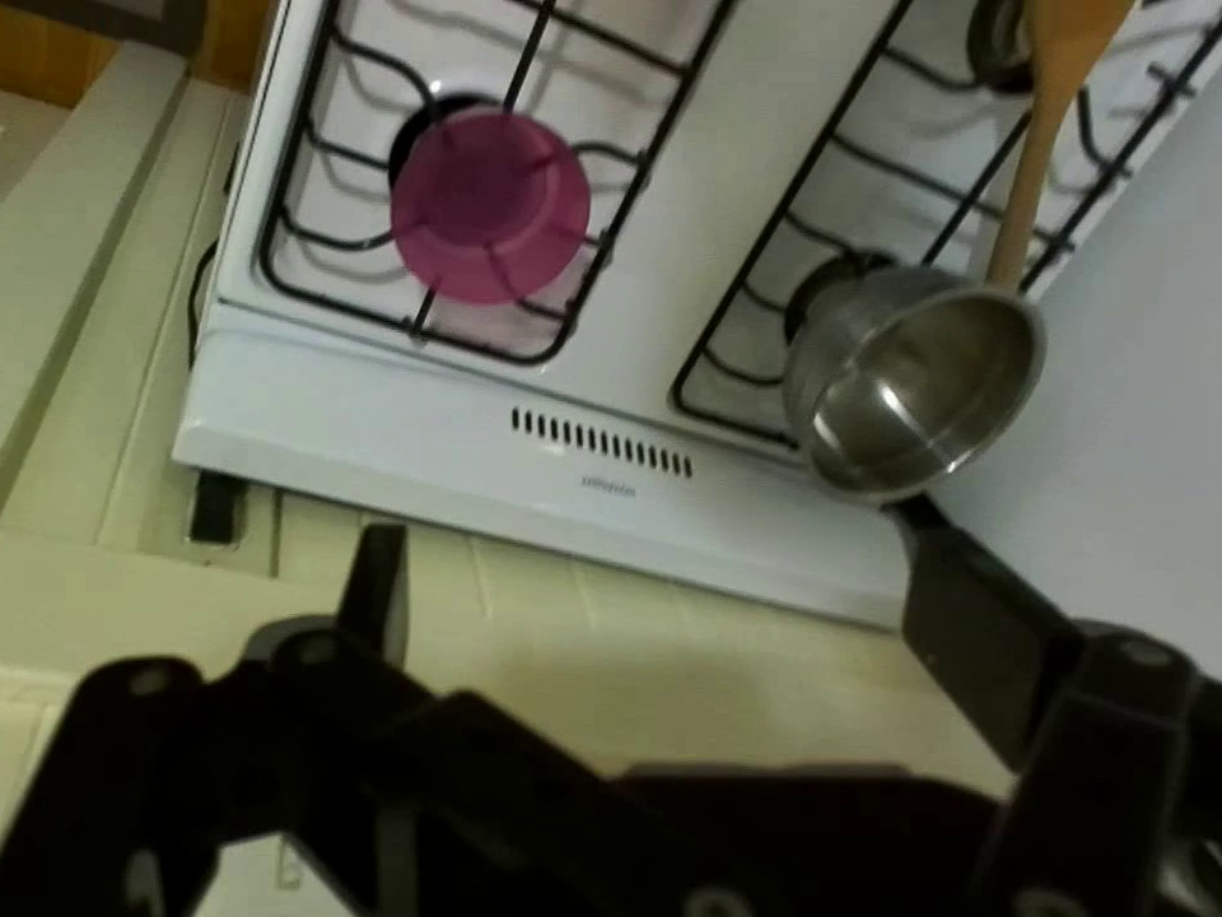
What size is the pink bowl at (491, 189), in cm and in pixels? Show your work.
True span ≈ 11.4 cm
Opposite edges: (447, 296), (535, 121)
Apparent span = √((535 - 447)² + (296 - 121)²) = 196 px
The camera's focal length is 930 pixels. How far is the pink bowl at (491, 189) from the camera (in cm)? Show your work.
Depth = focal length × true span / apparent span = 930 × 11.4 / 196 = 54.1 cm
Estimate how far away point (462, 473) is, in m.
0.64
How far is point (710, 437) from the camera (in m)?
0.76
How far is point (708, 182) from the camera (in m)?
0.63
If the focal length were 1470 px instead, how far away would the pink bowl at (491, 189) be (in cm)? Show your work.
Depth = focal length × true span / apparent span = 1470 × 11.4 / 196 = 85.5 cm
